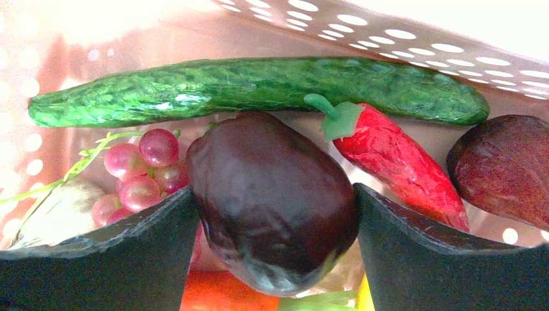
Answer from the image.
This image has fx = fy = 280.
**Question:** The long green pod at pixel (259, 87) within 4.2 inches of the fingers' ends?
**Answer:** yep

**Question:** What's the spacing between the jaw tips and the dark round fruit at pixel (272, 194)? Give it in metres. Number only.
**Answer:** 0.045

